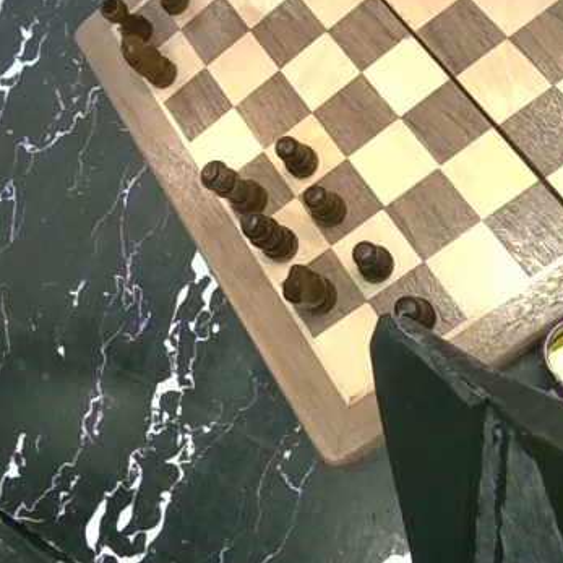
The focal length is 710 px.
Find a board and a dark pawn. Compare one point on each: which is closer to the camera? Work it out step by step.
Board: pixel (300, 60), depth: about 35.1 cm
Dark pawn: pixel (266, 232), depth: about 30.7 cm
Comparison: 30.7 < 35.1
Answer: dark pawn
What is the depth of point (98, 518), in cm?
37.4
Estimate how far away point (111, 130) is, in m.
0.42
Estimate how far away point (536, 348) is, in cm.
28.8
